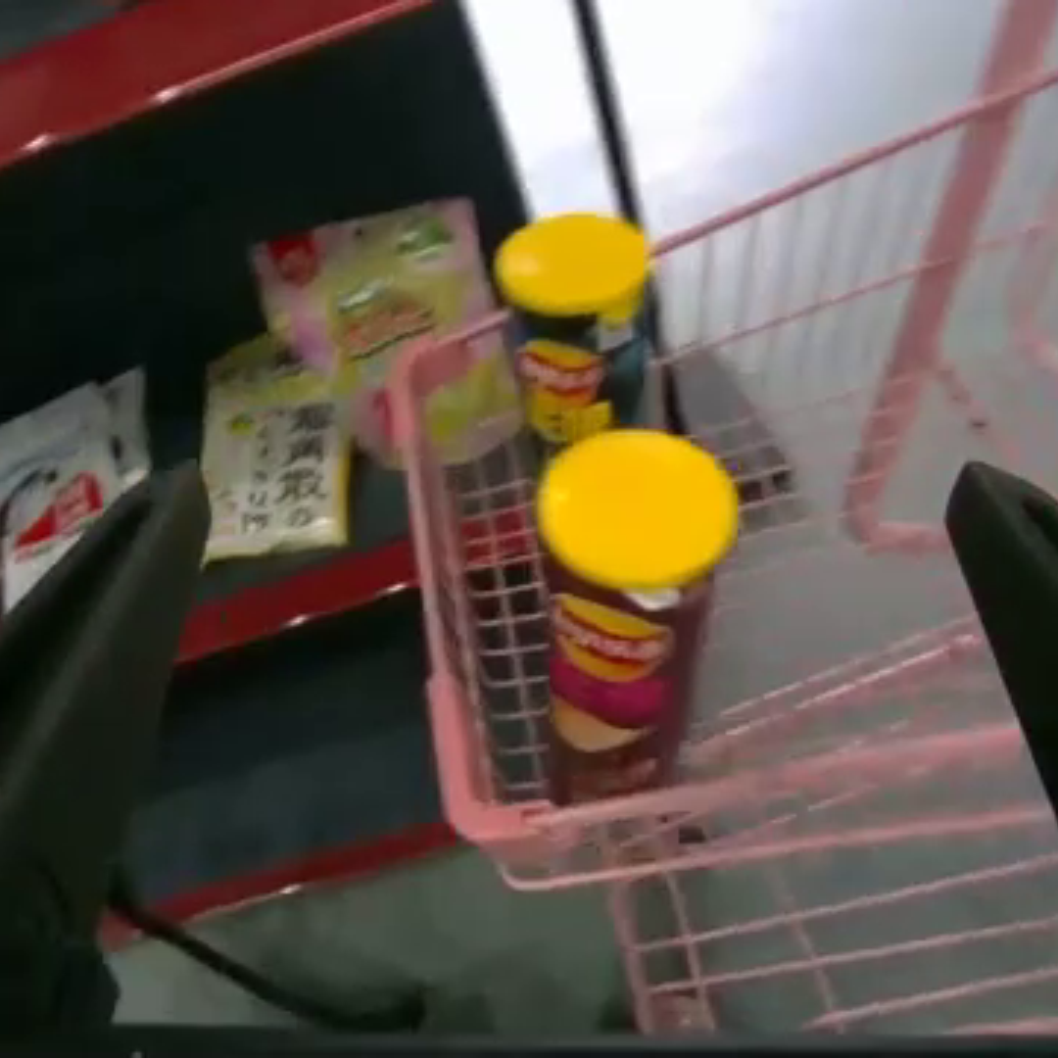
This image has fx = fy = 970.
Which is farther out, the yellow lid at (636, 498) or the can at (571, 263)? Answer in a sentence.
When the yellow lid at (636, 498) and the can at (571, 263) are compared by camera distance, the farther is the can.
